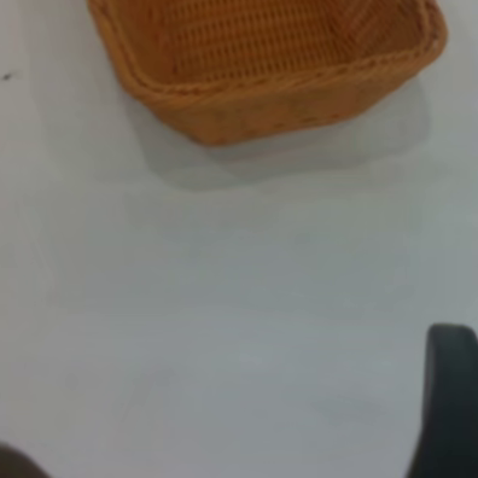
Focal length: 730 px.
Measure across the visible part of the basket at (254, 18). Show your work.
Actual size ~ 20.7 cm
Opposite edges: (97, 21), (443, 21)
Apparent size = 443 - 97 = 346 px
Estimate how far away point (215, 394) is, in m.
0.42
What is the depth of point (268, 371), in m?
0.43
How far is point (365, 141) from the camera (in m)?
0.51
